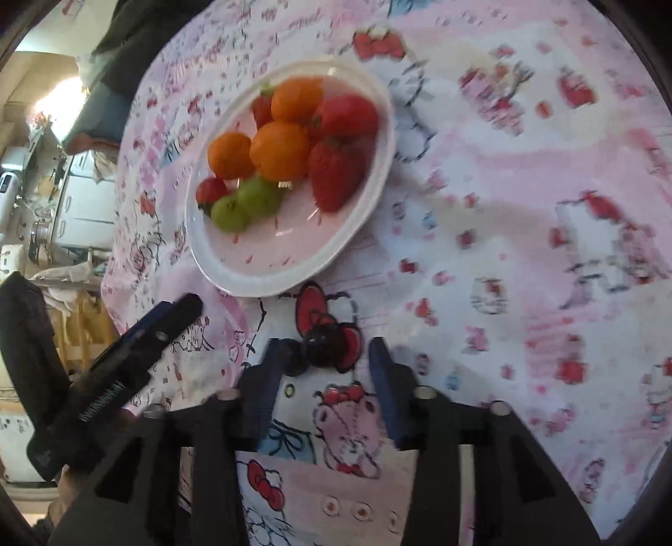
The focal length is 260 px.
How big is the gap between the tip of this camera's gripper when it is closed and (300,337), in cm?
4.0

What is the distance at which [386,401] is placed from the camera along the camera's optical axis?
85mm

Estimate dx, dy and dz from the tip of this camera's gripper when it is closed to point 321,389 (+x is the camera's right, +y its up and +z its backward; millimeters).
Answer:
(-4, -29, -16)

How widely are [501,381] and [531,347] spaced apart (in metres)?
0.021

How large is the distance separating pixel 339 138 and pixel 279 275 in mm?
89

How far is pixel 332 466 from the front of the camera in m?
0.132

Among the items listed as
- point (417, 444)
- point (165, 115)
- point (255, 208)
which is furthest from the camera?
point (165, 115)

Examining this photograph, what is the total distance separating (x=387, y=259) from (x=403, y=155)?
6.0 cm

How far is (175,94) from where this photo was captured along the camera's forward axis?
29.5 centimetres

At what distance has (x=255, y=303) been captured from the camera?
0.190 m

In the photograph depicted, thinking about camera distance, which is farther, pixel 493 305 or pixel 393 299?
pixel 393 299

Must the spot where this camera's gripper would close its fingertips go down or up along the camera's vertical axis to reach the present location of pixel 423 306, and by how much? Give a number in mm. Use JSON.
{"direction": "up", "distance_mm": 23}

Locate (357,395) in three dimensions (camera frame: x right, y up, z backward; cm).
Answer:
(1.8, -6.5, -13.4)

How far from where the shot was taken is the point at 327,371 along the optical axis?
5.76 inches

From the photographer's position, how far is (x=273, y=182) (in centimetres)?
16.9

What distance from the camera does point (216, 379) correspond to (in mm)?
201

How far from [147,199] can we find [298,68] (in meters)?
0.254

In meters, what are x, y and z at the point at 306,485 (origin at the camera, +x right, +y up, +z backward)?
(-0.013, -0.142, -0.137)

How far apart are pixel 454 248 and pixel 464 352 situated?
0.051 m

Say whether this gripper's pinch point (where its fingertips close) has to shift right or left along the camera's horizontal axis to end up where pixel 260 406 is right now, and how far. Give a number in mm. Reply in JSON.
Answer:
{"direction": "left", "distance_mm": 23}

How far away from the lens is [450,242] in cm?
11.8

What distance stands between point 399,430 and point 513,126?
0.153 metres

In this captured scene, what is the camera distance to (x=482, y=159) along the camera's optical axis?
0.105m

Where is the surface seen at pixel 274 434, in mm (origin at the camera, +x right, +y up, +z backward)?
(-35, -106, -152)

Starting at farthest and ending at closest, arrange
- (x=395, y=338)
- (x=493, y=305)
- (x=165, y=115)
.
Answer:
(x=165, y=115) → (x=395, y=338) → (x=493, y=305)

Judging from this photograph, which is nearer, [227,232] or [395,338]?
[395,338]

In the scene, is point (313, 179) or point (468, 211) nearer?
point (468, 211)
